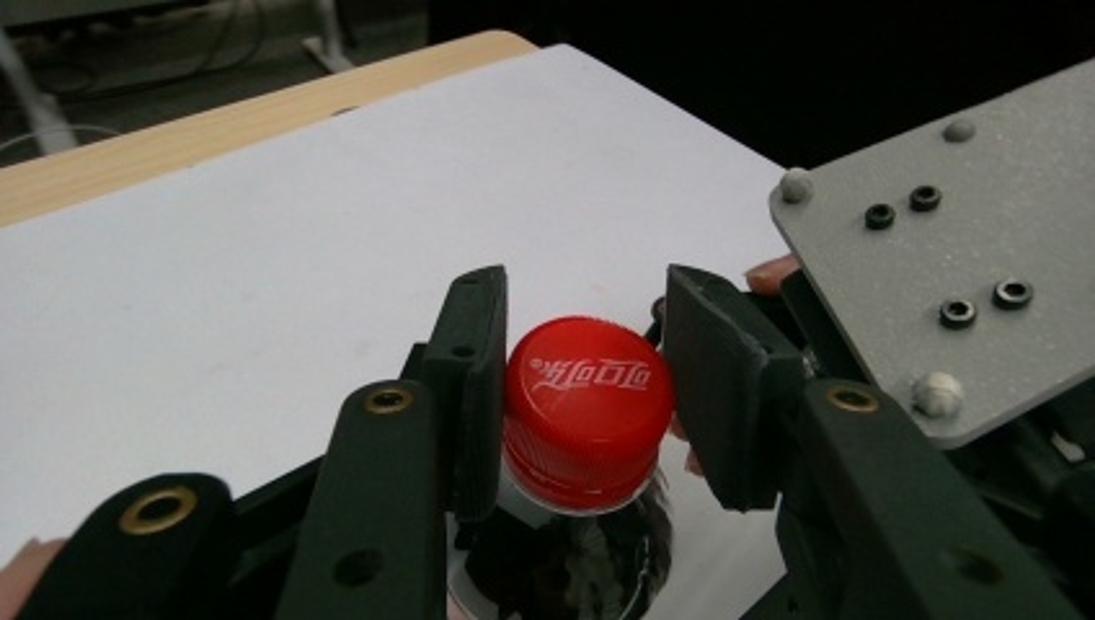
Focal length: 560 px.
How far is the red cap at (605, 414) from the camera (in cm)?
9.3
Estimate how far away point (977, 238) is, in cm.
10.0
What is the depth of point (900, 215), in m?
0.107
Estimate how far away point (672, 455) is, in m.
0.305
